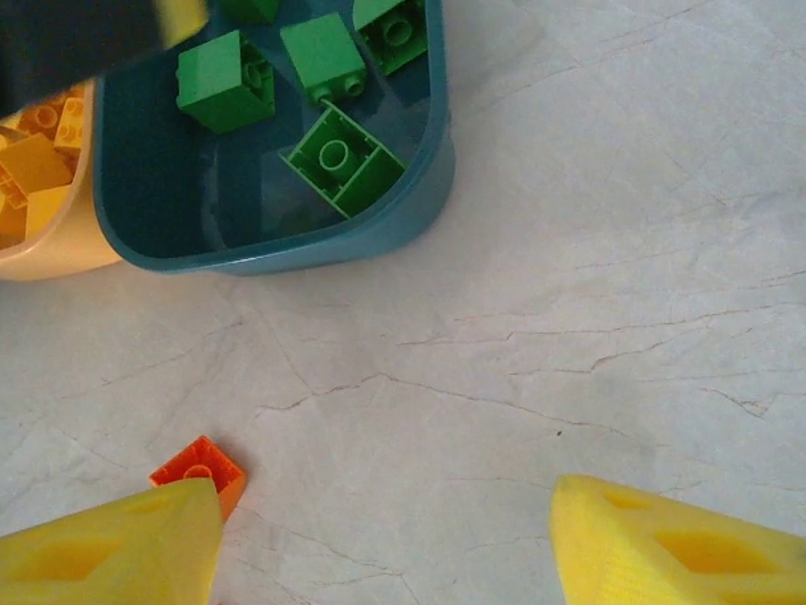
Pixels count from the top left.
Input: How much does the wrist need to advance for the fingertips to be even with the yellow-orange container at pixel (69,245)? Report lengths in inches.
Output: 7.0 inches
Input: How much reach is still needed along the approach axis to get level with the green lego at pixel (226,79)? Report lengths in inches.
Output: 8.4 inches
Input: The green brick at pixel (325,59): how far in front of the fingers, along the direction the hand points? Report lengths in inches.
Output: 8.4 inches
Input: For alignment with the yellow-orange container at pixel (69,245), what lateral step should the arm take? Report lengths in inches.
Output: 6.1 inches left
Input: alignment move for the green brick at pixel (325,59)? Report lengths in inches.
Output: 1.0 inches left; 2.7 inches up
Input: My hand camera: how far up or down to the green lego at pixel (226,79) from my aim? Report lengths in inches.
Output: 2.4 inches up
